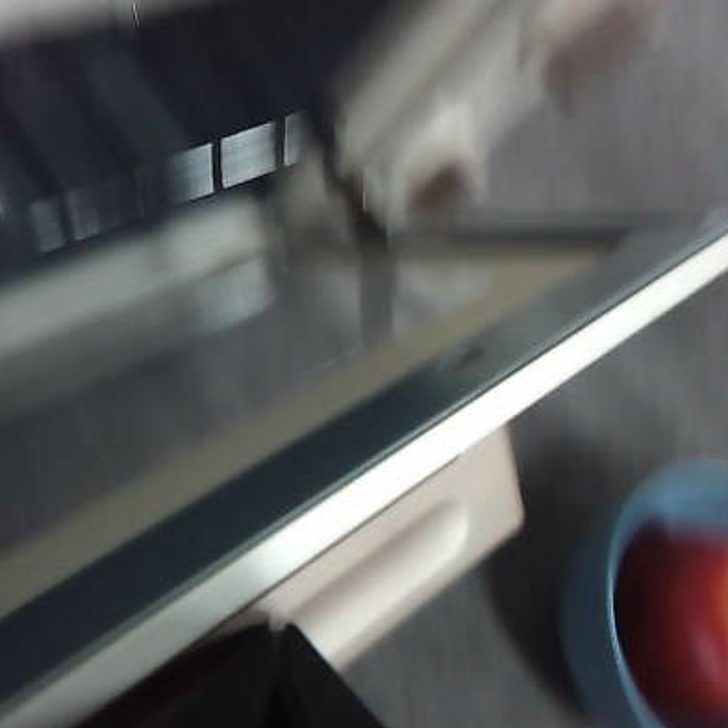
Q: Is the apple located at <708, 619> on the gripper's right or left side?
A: right
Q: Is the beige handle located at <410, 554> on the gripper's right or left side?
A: right
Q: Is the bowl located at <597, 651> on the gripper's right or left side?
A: right
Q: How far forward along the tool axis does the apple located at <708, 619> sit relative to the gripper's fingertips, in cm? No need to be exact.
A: 16
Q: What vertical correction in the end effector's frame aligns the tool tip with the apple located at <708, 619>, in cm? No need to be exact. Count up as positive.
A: -9
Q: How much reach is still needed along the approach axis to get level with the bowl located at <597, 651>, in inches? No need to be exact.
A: 6
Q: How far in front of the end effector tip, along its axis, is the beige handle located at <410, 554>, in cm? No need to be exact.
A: 3
